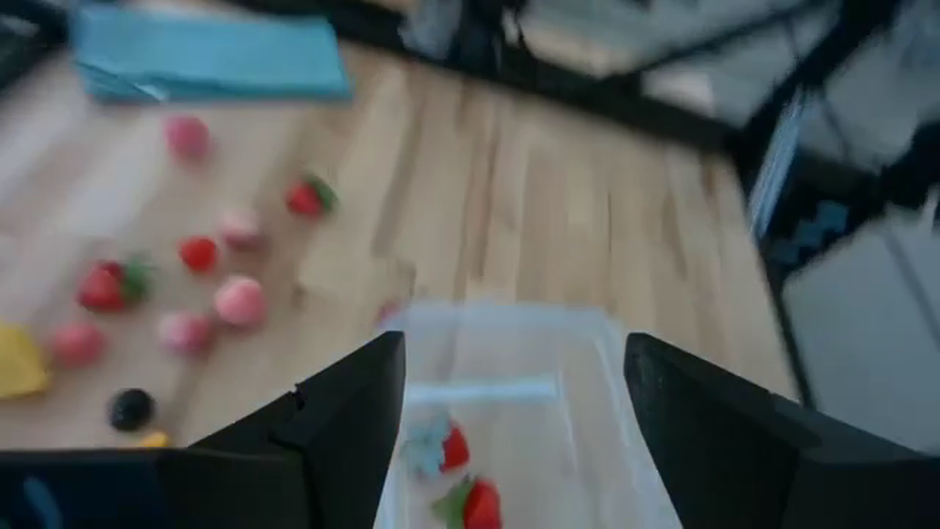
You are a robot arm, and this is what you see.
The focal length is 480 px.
Operator: Lateral shift needed to align the end effector with the red toy strawberry located at (115, 284)? (Unit: centimeters) A rough figure will do.
Robot: 24 to the left
Operator: How far does the camera sit from the red toy strawberry located at (115, 284)? (Unit: centimeters) A rough figure will do.
Robot: 30
